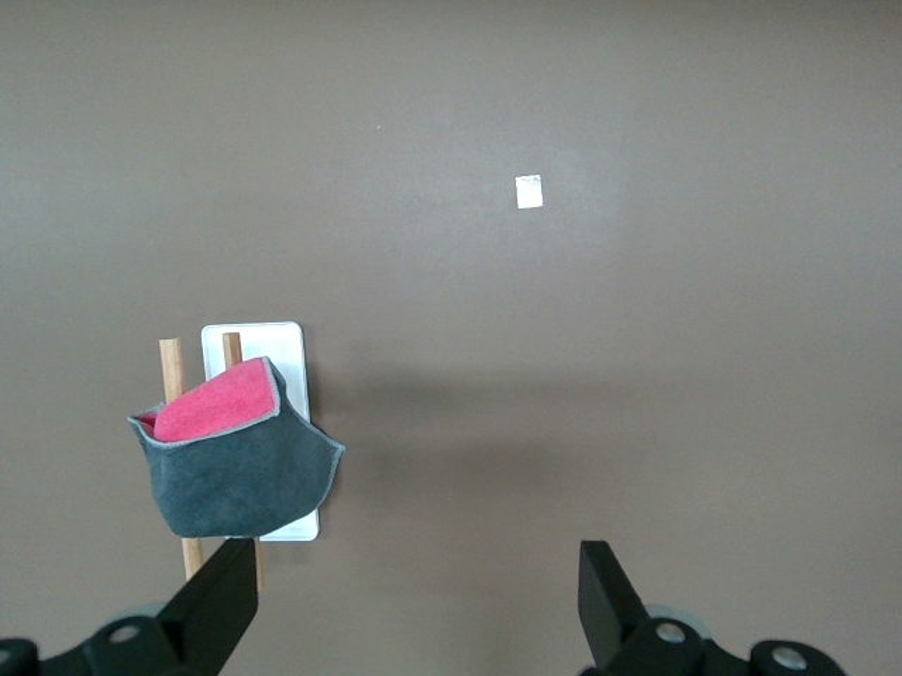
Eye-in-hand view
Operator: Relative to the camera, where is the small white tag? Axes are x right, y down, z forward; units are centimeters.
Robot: 7.1, -15.8, 53.8
